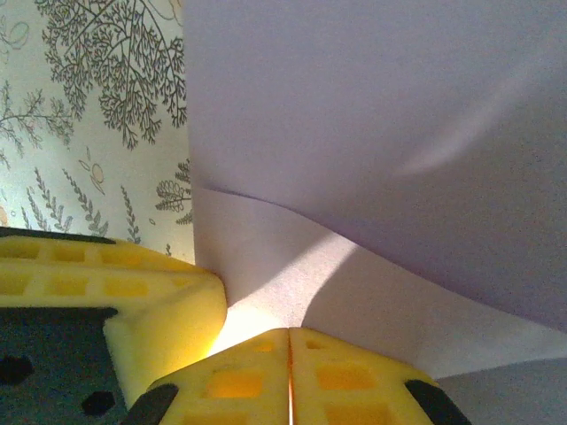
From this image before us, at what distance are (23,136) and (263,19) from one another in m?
0.147

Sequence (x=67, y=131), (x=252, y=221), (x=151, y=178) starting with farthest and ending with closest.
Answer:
(x=67, y=131), (x=151, y=178), (x=252, y=221)

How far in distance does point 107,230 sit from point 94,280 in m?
0.062

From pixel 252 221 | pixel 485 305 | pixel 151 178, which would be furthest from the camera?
pixel 151 178

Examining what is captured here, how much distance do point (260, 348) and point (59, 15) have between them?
0.129 metres

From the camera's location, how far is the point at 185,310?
85 millimetres

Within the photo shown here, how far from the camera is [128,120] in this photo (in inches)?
4.37

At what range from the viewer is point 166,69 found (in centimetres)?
9.5

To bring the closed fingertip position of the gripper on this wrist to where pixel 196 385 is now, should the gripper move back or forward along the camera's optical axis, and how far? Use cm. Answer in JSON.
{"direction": "back", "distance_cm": 3.1}

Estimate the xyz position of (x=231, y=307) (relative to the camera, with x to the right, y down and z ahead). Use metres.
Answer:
(-0.016, 0.029, 0.104)

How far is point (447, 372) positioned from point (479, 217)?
3.3cm

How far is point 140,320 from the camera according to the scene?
0.071 meters

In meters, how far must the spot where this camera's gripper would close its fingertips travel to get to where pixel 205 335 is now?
0.023

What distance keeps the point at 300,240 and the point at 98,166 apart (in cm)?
9.0

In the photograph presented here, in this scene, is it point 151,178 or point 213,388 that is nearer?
point 213,388

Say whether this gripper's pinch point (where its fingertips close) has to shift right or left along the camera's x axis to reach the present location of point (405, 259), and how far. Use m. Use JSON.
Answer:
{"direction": "right", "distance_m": 0.023}

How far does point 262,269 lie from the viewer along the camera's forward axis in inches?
3.64

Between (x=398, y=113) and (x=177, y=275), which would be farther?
(x=177, y=275)

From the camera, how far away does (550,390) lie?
0.061 meters

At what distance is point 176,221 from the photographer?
0.359ft

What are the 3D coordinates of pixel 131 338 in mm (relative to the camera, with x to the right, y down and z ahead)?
(-31, 26, 69)

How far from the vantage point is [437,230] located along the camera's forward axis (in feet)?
0.213

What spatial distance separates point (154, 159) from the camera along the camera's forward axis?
4.26 inches

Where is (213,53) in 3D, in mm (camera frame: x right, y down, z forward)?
(-18, -39, 84)

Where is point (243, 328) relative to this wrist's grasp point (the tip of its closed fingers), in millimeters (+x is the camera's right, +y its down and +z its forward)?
(-14, -1, 10)

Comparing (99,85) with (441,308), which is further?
(99,85)
